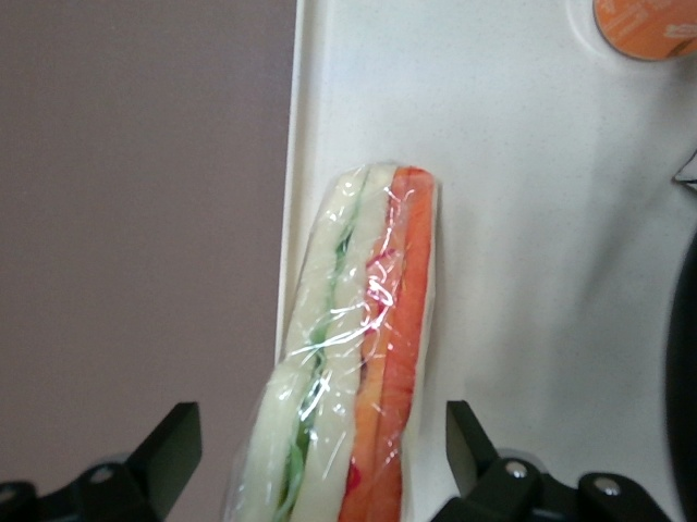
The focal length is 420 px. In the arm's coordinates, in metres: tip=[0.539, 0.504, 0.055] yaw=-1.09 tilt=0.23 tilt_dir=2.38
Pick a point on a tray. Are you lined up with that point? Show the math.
Tray: pixel (555, 138)
Where the gripper would land: (326, 405)
Error right in the picture ≈ 0.087 m
Error up in the picture ≈ 0.097 m
Picture right, in the arm's axes = (cos(yaw), sin(yaw)) = (cos(-1.09), sin(-1.09)) = (0.462, -0.887)
Picture up, in the arm's axes = (-sin(yaw), cos(yaw)) = (0.887, 0.462)
Move = error right * picture right + error up * picture up = 0.087 * (0.462, -0.887) + 0.097 * (0.887, 0.462) = (0.126, -0.032) m
Target = tip + move = (0.539, 0.504) + (0.126, -0.032) = (0.665, 0.472) m
Distance to move = sqrt(0.126^2 + (-0.032)^2) = 0.130 m
Lined up (within 0.02 m)? 0.130 >= 0.02, so no
